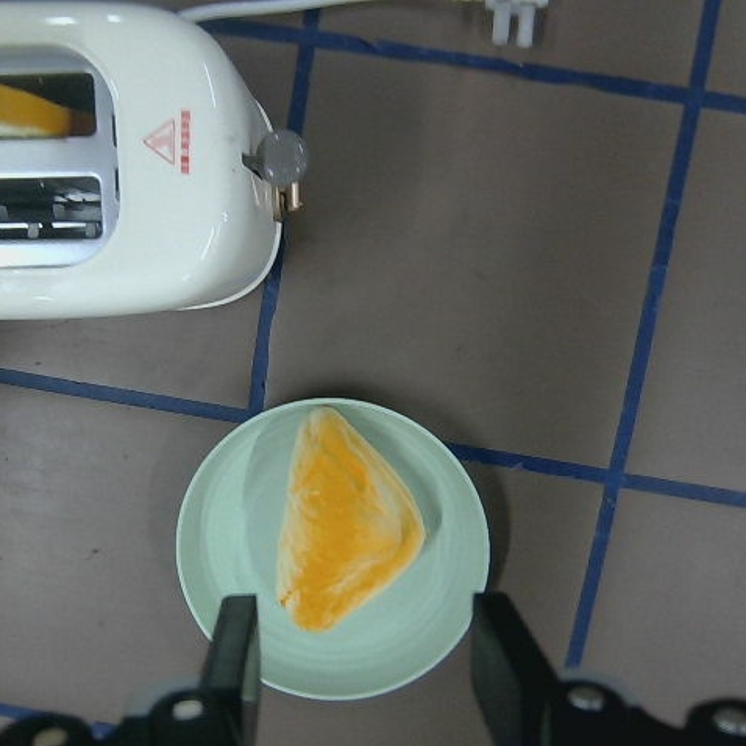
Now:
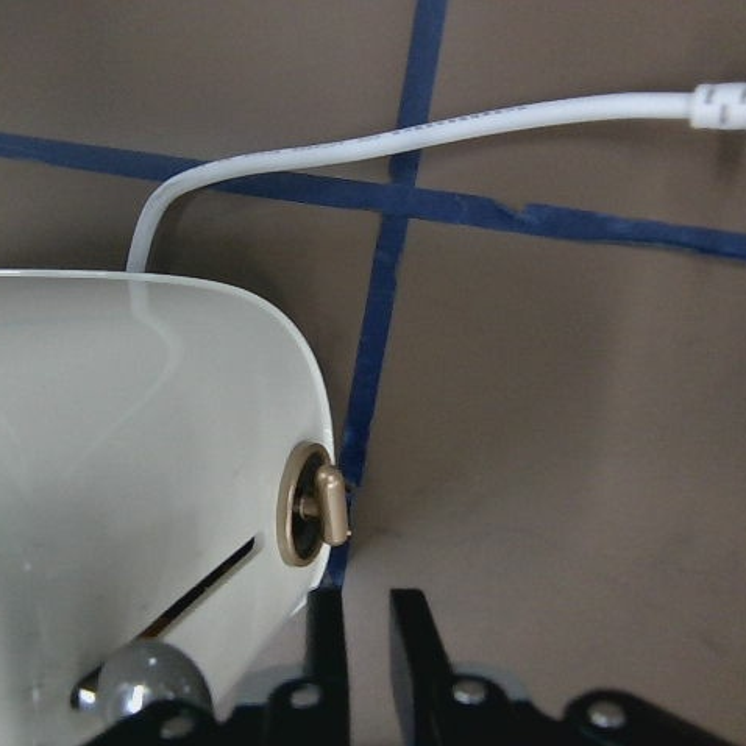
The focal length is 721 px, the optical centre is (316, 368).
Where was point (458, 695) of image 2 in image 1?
on the gripper
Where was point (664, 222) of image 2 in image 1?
[442, 49]
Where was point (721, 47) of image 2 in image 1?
out of view
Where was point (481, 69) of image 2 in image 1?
out of view
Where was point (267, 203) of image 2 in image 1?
[229, 39]
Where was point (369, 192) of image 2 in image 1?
[291, 33]
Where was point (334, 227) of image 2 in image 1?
[271, 53]
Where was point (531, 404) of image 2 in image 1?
[383, 149]
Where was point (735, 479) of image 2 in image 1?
[482, 179]
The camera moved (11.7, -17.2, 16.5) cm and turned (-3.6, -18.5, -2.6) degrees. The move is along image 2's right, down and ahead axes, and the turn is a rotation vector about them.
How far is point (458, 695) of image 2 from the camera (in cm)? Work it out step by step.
In image 1: it moves with the camera, so can't triangulate
Estimated depth ≈ 11.1 cm
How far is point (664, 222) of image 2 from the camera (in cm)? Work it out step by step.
In image 1: (442, 49)
Lens distortion: small
With the camera's turn undone = (442, 49) rotated by (3.6, 18.5, 2.6) degrees = (734, -39)
Shift in y = -39 − 222 = -261 px
Pixels from centre = -39 − 368 = -407 px
Depth = (focal length × move down − pixels from centre × move ahead) ÷ shift = (721 × (-17.2) − (-407) × 16.5) ÷ (-261) = (-12401.2 − (-6715.5)) ÷ (-261) = -5685.7 ÷ (-261) = 21.8 cm
